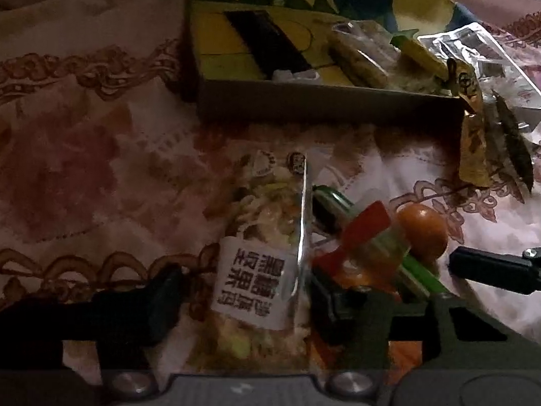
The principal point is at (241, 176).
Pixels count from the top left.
so where's the white label relative to the camera? x, y, z please, in millimeters, axes x right, y down, z forward.
=> [8, 26, 138]
